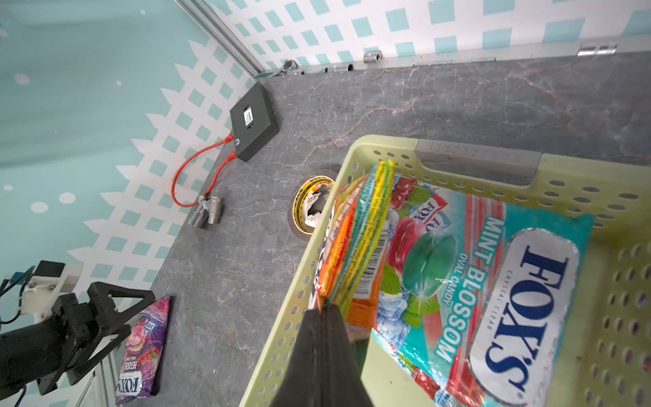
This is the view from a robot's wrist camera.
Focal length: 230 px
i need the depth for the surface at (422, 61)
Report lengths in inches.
13.7
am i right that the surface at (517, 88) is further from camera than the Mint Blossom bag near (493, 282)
Yes.
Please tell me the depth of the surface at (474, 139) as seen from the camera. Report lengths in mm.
254
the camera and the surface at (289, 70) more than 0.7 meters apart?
No.
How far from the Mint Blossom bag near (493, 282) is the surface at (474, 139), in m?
0.167
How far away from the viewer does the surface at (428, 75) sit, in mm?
315
